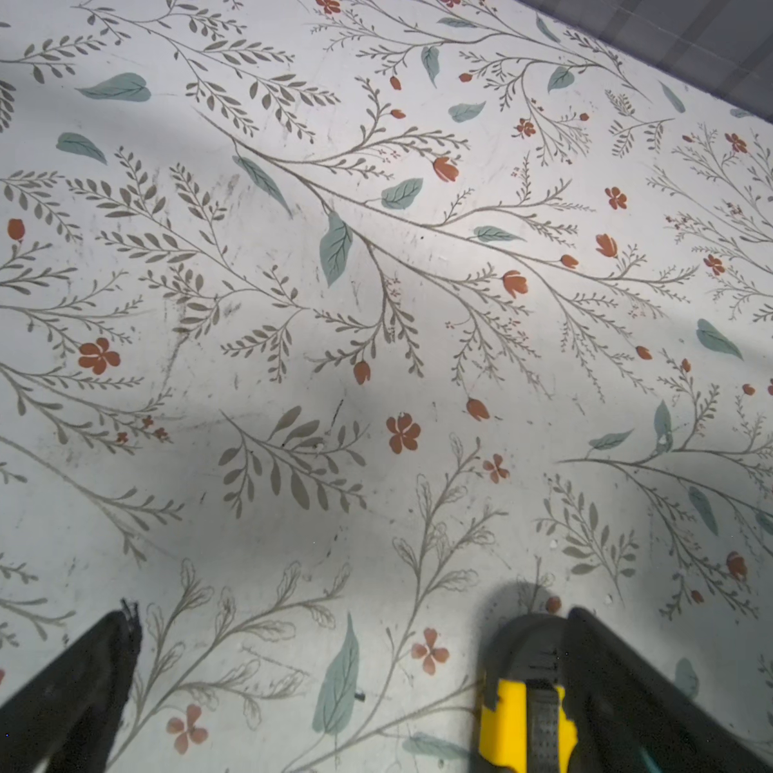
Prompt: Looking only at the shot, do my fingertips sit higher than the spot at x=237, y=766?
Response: yes

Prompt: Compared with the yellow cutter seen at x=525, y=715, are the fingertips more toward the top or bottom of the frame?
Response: top

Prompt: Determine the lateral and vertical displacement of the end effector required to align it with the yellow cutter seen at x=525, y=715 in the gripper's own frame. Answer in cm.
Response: 6.4 centimeters right, then 7.6 centimeters down

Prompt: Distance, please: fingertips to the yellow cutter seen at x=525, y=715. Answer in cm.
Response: approx. 10.2 centimeters

